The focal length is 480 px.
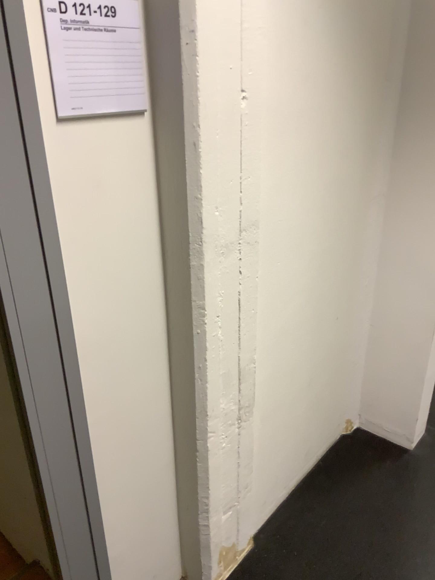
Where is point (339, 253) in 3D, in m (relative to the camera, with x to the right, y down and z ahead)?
(0.45, -0.11, 1.74)

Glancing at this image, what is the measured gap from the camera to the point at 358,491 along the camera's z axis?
1921mm

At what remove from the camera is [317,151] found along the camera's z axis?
142 cm

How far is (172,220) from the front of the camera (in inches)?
44.4

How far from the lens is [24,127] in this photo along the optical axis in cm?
83

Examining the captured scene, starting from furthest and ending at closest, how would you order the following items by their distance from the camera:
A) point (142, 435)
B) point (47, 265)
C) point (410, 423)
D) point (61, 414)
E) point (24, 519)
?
1. point (410, 423)
2. point (24, 519)
3. point (142, 435)
4. point (61, 414)
5. point (47, 265)

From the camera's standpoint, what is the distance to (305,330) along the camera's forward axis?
1674 millimetres

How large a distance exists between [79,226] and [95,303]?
182 millimetres

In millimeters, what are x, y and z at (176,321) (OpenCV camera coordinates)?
(-102, 98, 1226)

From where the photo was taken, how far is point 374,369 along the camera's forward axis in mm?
2113

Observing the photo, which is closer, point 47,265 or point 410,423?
point 47,265

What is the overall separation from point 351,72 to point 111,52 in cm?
83

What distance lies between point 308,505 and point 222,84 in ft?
5.23

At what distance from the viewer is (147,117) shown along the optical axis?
3.42 ft

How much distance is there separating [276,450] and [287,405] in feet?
0.59

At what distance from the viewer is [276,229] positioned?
4.39 ft

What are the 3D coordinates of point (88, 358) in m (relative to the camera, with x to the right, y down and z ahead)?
(-0.29, 0.17, 1.09)

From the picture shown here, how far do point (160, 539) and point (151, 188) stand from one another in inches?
43.1

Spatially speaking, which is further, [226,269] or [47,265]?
[226,269]

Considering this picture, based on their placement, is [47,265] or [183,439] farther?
[183,439]

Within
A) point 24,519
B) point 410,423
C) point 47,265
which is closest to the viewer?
point 47,265

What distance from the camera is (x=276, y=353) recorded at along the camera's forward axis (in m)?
1.52

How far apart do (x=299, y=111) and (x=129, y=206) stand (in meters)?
0.56
